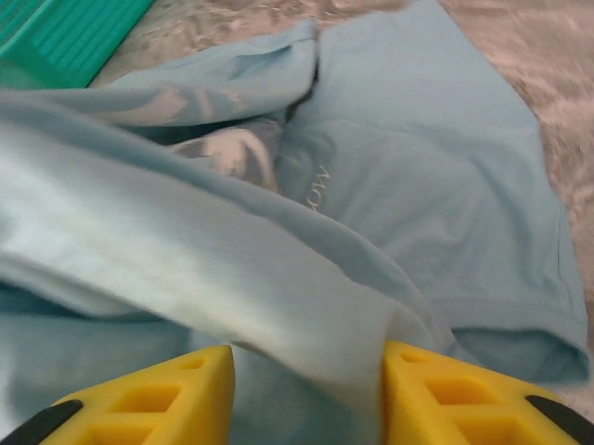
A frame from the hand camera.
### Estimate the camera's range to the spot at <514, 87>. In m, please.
about 0.310 m

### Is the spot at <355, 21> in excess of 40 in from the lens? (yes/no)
no

